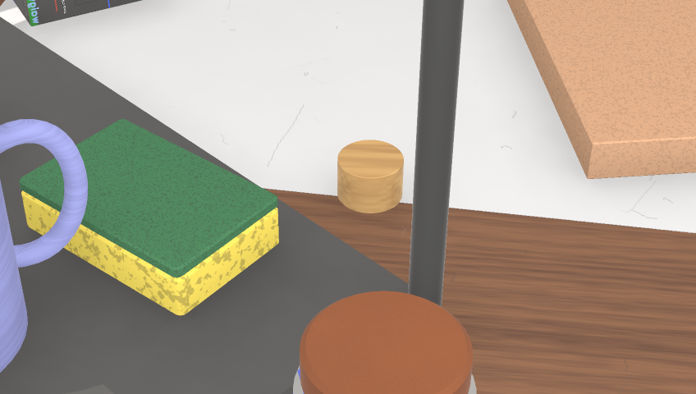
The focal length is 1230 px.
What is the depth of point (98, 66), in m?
0.74
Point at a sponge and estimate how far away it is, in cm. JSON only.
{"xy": [157, 216], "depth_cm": 55.1}
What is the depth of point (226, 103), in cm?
70.7
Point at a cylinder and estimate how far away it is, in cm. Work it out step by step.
Position in the image: (370, 176)
Edge pixels: (370, 139), (370, 213)
Apparent size = 213 - 139 = 74 px
Real size ~ 3.9 cm
Depth = focal length * real size / apparent size = 1230 * 3.9 / 74 = 64.8 cm
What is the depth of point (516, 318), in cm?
56.7
